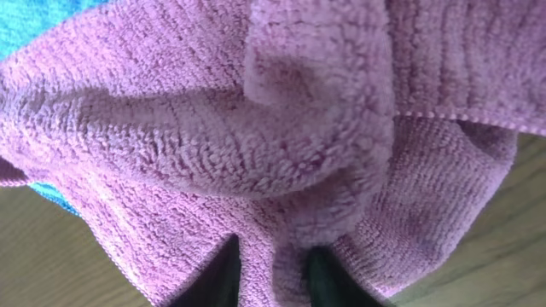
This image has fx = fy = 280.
Tell which is farther away: the spot at x=352, y=116 or the spot at x=110, y=47. -> spot at x=110, y=47
What distance separates the spot at x=385, y=239 from the camera? (Unit: cm) A rough figure will do. Just the number. -> 9
Camera distance of the spot at x=95, y=47? (Unit: cm) A rough figure will do. Just the number. -> 11
What is the range offset of the spot at x=105, y=292 behind the spot at x=136, y=278? (Unit: cm) A rough figure will do. Just the number. -> 4
What distance is the spot at x=503, y=159 from the camera at? (Unit: cm) A rough figure will do. Just the number. -> 8
